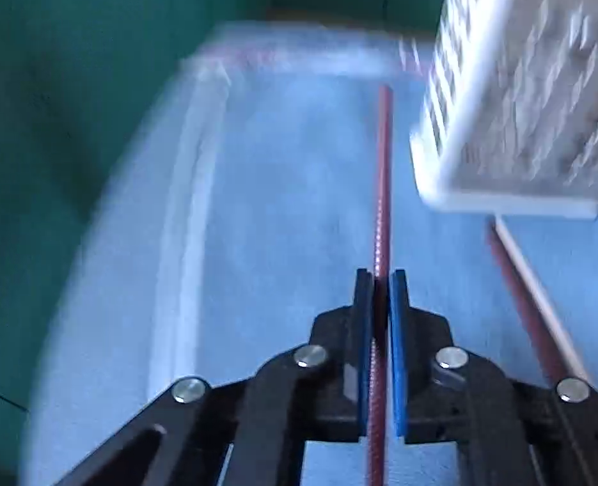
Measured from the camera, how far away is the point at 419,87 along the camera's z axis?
0.912ft

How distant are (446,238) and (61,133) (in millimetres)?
541

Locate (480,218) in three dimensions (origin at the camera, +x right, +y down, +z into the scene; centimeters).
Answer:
(10.6, -1.3, 21.3)

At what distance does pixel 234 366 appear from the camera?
0.553 feet

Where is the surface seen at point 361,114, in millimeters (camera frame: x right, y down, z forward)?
(42, -89, 261)

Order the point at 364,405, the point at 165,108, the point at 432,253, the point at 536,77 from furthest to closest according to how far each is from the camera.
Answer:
the point at 165,108 → the point at 432,253 → the point at 536,77 → the point at 364,405

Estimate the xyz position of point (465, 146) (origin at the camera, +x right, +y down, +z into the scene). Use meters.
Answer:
(0.084, -0.048, 0.183)

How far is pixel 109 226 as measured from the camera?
0.692ft

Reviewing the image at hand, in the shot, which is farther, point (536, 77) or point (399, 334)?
point (536, 77)

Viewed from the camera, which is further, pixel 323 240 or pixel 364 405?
pixel 323 240

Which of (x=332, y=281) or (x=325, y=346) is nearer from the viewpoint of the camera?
(x=325, y=346)

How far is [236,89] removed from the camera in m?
0.277

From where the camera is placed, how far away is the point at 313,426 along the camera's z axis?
73mm

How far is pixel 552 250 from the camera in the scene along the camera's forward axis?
19.8 centimetres

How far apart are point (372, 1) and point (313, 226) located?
4.320 feet

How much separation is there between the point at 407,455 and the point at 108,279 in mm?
165

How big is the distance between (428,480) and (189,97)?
28.0cm

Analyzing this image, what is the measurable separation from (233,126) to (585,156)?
0.732 ft

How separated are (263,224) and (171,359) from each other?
8.7 centimetres

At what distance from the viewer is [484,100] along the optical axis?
6.18 inches

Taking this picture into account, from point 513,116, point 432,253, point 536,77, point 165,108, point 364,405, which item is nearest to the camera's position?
point 364,405

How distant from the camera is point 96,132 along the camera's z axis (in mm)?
574

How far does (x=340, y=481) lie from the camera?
139 millimetres
